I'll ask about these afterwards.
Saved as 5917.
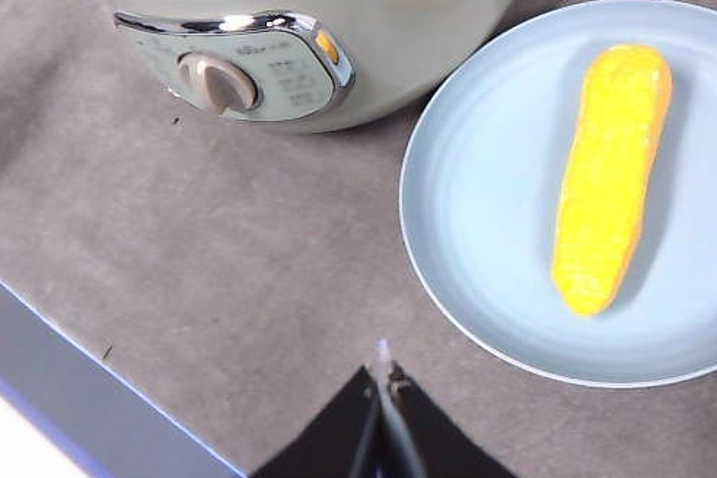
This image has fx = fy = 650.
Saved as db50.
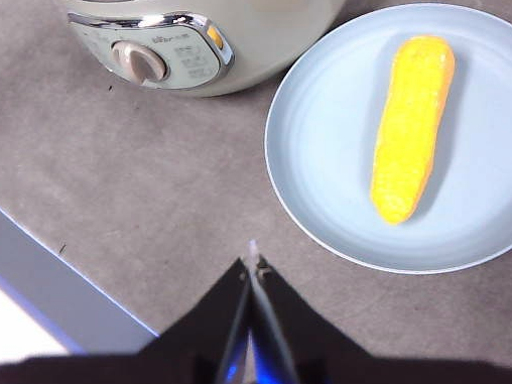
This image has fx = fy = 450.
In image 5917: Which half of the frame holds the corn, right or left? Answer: right
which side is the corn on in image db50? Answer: right
